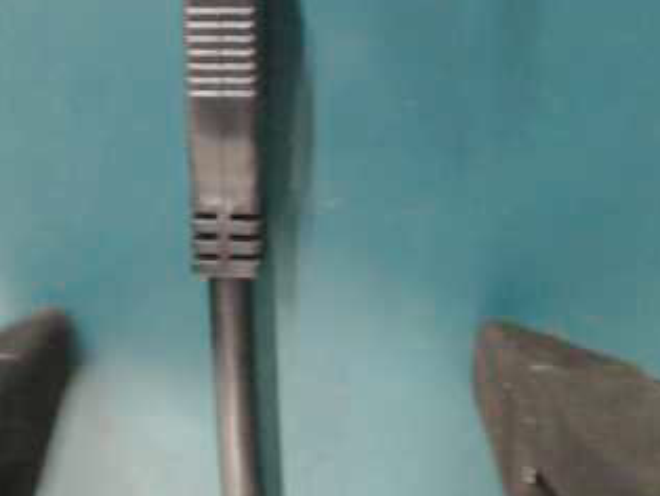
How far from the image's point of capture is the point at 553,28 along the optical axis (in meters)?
0.16

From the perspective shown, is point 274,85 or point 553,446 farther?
point 274,85

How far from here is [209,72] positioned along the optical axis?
5.90 inches

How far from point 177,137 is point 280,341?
28 mm

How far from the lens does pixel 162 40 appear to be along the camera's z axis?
156mm

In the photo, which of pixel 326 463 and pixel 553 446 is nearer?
pixel 553 446

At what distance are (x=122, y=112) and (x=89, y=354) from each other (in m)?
0.03

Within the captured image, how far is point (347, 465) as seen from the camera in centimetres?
17.4

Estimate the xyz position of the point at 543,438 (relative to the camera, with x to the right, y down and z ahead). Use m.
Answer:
(0.022, 0.019, 0.139)

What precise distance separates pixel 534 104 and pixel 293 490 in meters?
0.06

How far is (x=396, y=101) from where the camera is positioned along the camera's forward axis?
15.9 centimetres

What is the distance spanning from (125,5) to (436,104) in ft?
0.12

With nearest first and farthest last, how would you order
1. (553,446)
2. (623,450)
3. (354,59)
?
(623,450), (553,446), (354,59)

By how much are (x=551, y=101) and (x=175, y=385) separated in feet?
0.19

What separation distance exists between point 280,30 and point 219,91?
0.01 m

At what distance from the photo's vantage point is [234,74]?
150 mm

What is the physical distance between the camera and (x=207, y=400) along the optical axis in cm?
17.1

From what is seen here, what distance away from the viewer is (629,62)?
157 millimetres

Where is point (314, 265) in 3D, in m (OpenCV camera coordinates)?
(-0.002, 0.002, 0.165)

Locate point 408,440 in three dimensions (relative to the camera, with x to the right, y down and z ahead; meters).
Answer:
(0.010, 0.024, 0.173)

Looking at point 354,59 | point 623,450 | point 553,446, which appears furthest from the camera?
point 354,59

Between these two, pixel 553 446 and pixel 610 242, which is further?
pixel 610 242

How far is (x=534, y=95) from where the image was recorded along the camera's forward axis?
158 millimetres
